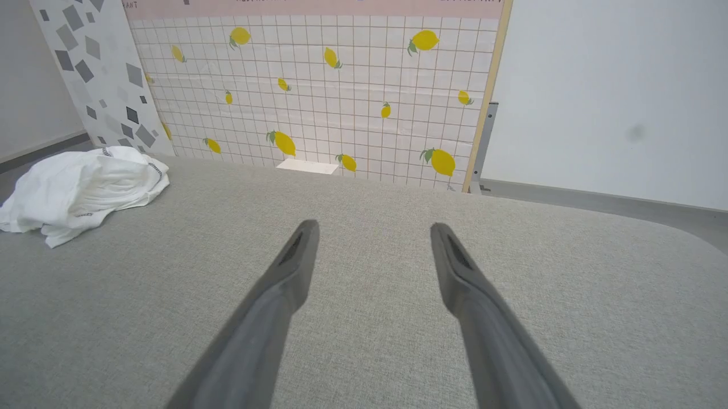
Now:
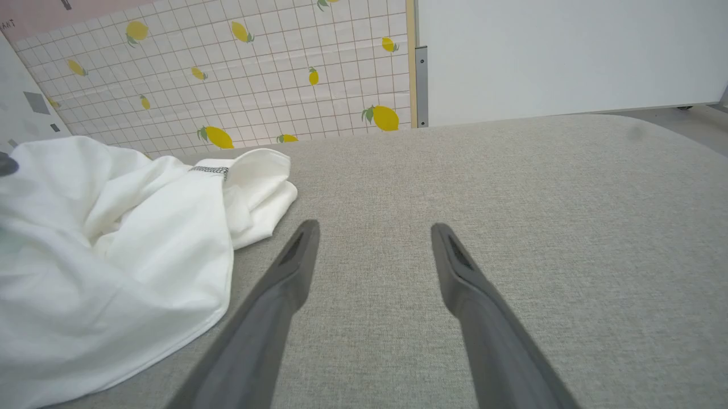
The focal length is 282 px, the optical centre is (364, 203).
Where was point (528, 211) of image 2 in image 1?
[591, 325]
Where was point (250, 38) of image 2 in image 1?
[338, 65]
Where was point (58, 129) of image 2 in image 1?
[145, 101]
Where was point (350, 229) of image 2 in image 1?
[427, 299]
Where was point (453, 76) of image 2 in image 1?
[517, 136]
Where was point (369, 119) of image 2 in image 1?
[427, 159]
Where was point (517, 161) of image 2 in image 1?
[584, 266]
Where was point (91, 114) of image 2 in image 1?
[179, 96]
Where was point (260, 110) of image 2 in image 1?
[328, 128]
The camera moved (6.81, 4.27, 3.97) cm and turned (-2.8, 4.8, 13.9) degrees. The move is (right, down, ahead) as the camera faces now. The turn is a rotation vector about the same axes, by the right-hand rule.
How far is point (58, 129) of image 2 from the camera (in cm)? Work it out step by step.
Same point in image 1: (145, 101)
Lens distortion: too large to triangulate
Estimated depth ~ 96.8 cm
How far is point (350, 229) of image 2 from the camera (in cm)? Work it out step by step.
Same point in image 1: (427, 299)
Lens distortion: small
With the camera's turn undone = (427, 299) rotated by (2.8, -4.8, -13.9) degrees = (421, 268)
Parallax in x = 421 - 350 = 71 px
Pixels from centre = 421 - 364 = 57 px
Depth = (focal length * move right - pixels from centre * move ahead) / parallax = (282 * 6.81 - 57 * 3.97) / 71 = (1920.42 - 226.29) / 71 = 1694.13 / 71 = 23.9 cm
